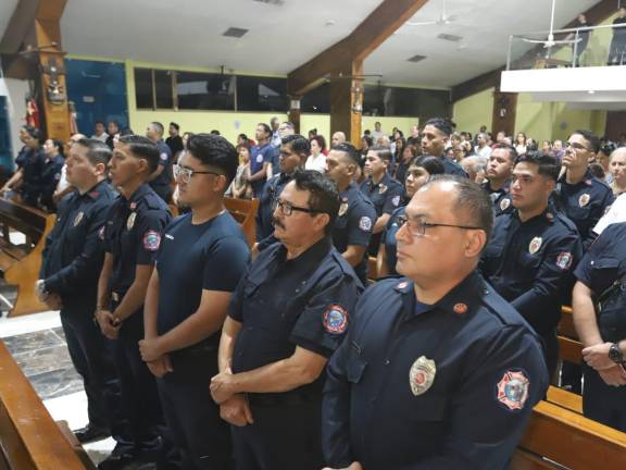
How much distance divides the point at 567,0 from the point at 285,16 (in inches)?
299

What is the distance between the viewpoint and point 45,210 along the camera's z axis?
6.01 meters

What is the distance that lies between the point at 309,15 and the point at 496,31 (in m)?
5.32

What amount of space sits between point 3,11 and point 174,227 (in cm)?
896

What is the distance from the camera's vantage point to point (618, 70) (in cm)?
923

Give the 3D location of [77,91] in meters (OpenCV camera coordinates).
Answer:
(-4.72, -2.88, 10.93)

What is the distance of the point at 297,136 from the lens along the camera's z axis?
407 cm

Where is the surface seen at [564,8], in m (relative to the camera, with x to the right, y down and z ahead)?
(6.60, -5.95, 13.41)

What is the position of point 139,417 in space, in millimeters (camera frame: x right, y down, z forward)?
(-801, 846, 2504)

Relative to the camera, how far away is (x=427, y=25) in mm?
12253

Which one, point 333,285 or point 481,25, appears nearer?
point 333,285

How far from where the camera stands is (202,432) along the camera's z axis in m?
2.04

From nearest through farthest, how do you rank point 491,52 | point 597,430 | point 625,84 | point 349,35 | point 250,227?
point 597,430
point 250,227
point 625,84
point 349,35
point 491,52

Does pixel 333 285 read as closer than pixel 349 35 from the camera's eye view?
Yes

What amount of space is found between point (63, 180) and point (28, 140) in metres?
1.14

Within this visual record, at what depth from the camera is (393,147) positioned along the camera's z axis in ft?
36.0

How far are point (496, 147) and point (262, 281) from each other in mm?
2077

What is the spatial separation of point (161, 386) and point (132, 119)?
10486 mm

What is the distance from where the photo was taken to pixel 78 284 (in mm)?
2608

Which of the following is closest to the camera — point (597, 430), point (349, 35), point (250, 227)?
point (597, 430)

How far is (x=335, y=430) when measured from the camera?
1.39 meters

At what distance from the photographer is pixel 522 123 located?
52.3 ft

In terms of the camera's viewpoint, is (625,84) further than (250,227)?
Yes
